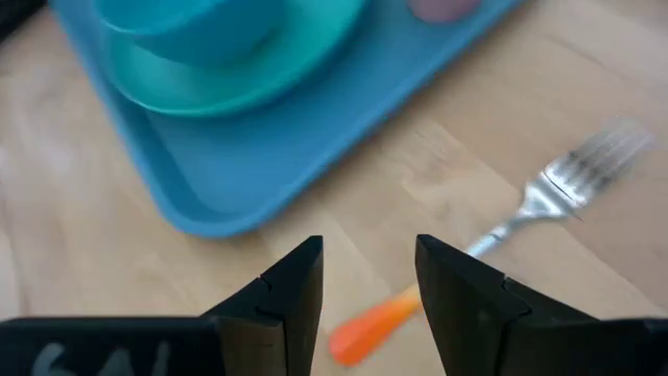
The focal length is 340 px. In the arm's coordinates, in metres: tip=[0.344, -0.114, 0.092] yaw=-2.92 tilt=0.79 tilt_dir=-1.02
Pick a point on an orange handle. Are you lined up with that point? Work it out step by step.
Orange handle: at (364, 326)
Where the gripper would land, going straight down: (406, 282)
Gap right in the image ≈ -0.025 m
Gap up in the image ≈ -0.023 m
Image right, in the arm's axes = (cos(yaw), sin(yaw)) = (cos(-2.92), sin(-2.92)) = (-0.976, -0.220)
Image up, in the arm's axes = (-sin(yaw), cos(yaw)) = (0.220, -0.976)
Move = gap right · image right + gap up · image up = -0.025 · (-0.976, -0.220) + (-0.023) · (0.220, -0.976) = (0.019, 0.028) m
New position = tip + move = (0.344, -0.114) + (0.019, 0.028) = (0.363, -0.086) m
Length of the move = √(0.019² + 0.028²) = 0.034 m
Lined up (within 0.02 m)? 0.034 ≥ 0.02, so no
